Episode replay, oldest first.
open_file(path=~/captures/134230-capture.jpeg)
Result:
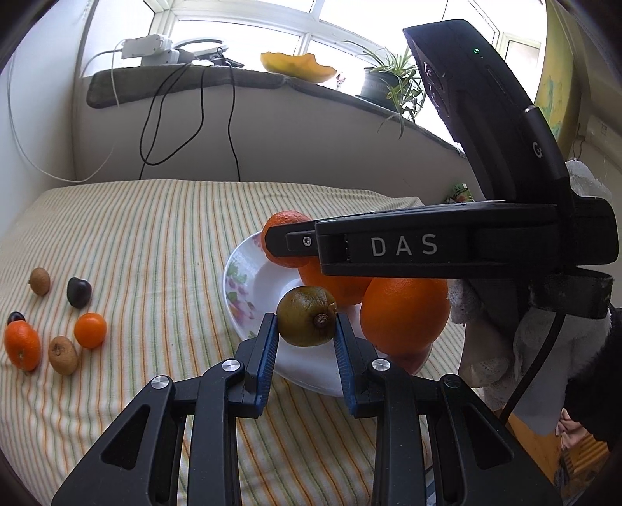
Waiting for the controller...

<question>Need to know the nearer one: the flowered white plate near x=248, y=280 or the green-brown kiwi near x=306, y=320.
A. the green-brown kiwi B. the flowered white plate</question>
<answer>A</answer>
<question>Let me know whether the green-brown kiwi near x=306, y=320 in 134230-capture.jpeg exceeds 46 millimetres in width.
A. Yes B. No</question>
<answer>B</answer>
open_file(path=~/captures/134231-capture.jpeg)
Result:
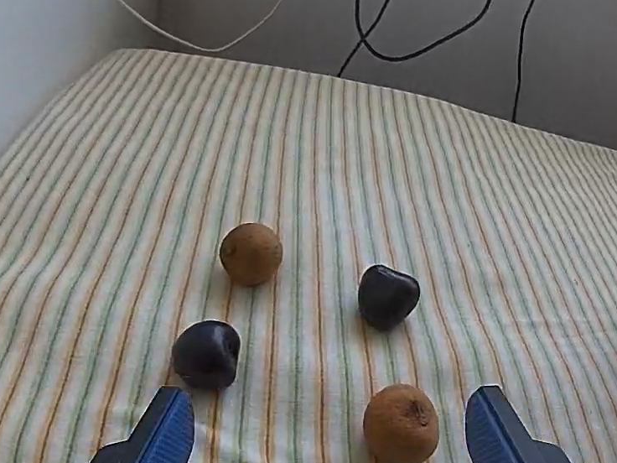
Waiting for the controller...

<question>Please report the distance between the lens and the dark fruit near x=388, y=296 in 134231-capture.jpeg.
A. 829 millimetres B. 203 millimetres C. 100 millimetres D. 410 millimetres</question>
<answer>B</answer>
